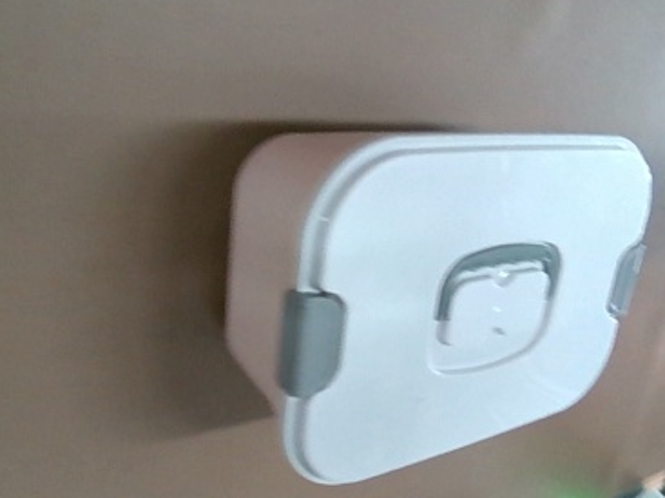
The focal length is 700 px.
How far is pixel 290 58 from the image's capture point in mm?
515

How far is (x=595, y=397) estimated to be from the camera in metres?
0.940

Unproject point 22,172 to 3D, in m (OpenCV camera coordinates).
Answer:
(-0.192, -0.047, 0.432)

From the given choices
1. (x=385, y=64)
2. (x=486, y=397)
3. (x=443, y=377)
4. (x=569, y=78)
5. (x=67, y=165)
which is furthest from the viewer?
(x=569, y=78)

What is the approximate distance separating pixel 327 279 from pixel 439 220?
85mm

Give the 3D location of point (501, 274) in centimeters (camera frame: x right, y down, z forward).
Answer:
(11.5, 1.8, 48.2)

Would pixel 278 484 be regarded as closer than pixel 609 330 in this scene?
No

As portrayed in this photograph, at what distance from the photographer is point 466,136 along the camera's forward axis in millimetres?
439

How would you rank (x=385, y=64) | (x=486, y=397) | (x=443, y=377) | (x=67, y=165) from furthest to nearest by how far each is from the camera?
(x=385, y=64) > (x=486, y=397) > (x=443, y=377) > (x=67, y=165)

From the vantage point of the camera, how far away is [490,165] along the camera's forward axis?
0.442m

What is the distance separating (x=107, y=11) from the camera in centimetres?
43.3

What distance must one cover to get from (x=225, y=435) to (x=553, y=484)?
560 mm

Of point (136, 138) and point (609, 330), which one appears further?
point (609, 330)

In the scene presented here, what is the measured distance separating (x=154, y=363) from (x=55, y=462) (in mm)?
101

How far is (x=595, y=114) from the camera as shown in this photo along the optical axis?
739mm

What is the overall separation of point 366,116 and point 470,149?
0.156 metres

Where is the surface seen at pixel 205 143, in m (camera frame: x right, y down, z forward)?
(-0.090, -0.074, 0.498)

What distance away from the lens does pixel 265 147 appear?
1.615 feet

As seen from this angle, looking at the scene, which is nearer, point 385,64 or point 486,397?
point 486,397

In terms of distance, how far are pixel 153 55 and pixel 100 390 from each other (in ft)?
0.794

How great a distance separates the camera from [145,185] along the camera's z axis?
1.579 ft

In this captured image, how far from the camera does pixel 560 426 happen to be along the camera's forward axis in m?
0.914

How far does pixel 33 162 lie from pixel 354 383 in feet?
0.794
